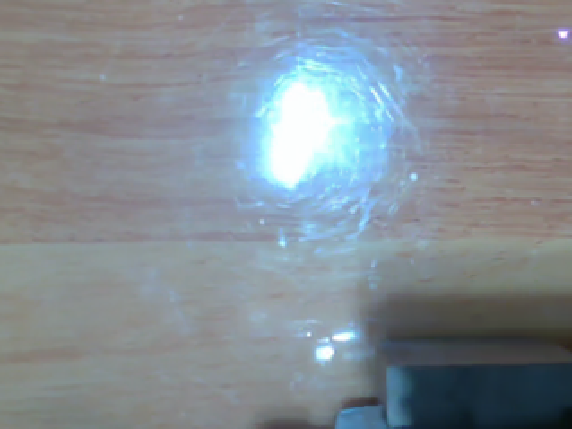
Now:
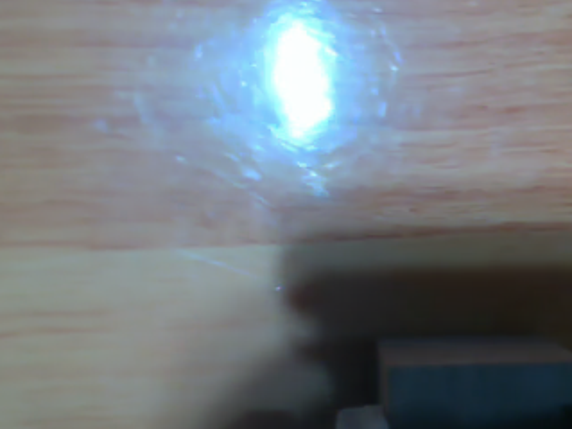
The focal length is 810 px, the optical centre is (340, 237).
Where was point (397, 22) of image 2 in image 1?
[105, 32]
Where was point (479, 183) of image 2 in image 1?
[184, 192]
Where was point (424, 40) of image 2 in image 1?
[131, 50]
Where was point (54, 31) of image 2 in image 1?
out of view
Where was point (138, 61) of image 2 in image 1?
out of view
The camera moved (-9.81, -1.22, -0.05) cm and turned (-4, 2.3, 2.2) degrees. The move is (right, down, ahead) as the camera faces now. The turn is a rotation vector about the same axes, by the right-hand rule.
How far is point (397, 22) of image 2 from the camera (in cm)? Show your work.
Same point in image 1: (105, 32)
Lens distortion: small
Without the rotation = (105, 32) rotated by (4, -2.3, -2.2) degrees = (55, -22)
Disparity in x = 55 − 397 = -342 px
Pixels from centre = 55 − 340 = -285 px
Depth = (focal length × move right − pixels from centre × move ahead) / disparity = (810 × (-9.81) − (-285) × (-0.05)) / (-342) = (-7946.1 − 14.25) / (-342) = -7960.35 / (-342) = 23.3 cm
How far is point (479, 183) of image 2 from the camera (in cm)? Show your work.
Same point in image 1: (184, 192)
Lens distortion: small
Without the rotation = (184, 192) rotated by (4, -2.3, -2.2) degrees = (146, 141)
Disparity in x = 146 − 479 = -333 px
Pixels from centre = 146 − 340 = -194 px
Depth = (focal length × move right − pixels from centre × move ahead) / disparity = (810 × (-9.81) − (-194) × (-0.05)) / (-333) = (-7946.1 − 9.7) / (-333) = -7955.8 / (-333) = 23.9 cm
